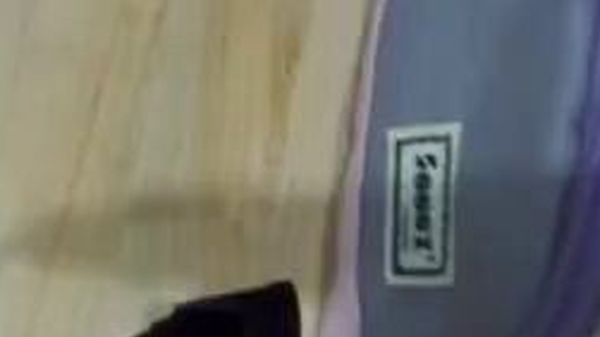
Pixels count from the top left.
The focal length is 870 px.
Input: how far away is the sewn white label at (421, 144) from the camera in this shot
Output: approximately 8.6 in
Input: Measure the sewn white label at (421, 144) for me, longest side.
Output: approximately 1.6 in
